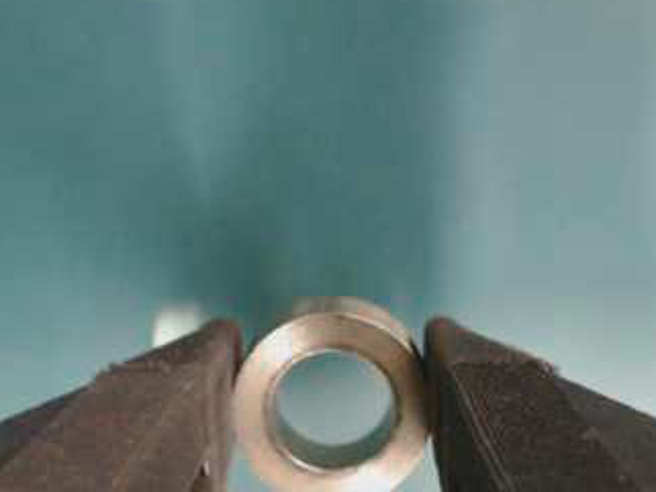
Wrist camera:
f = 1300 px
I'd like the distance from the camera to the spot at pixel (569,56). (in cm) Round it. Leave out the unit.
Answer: 17
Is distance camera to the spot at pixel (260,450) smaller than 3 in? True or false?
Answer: False.
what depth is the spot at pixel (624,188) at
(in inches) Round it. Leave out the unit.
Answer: 7
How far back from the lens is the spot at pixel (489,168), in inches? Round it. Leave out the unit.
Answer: 7
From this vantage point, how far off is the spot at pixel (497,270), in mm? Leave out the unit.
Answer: 177
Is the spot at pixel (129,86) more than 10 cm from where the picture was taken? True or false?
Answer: True.
